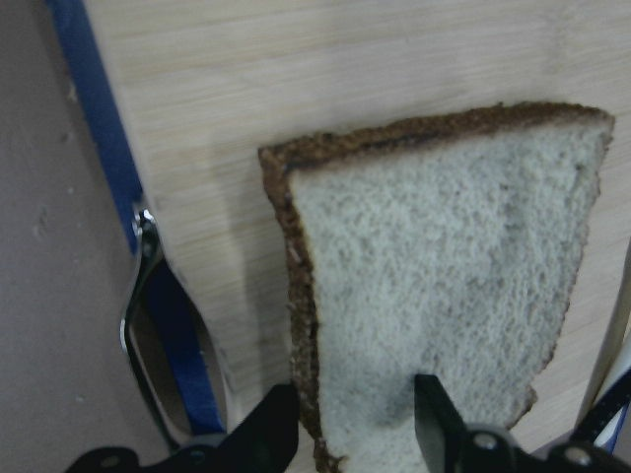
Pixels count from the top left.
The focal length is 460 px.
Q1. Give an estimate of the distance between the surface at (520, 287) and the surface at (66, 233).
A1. Roughly 5.3in in a straight line.

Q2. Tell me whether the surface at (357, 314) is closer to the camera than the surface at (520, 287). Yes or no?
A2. yes

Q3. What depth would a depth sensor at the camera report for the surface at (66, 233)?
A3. I'd estimate 4.4in.

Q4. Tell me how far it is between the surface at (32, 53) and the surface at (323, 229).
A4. Roughly 2.8in in a straight line.

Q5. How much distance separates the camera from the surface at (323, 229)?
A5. I'd say 4.2in.

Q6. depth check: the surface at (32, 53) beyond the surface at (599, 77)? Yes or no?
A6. no

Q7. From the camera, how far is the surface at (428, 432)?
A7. Somewhere near 5.5in.

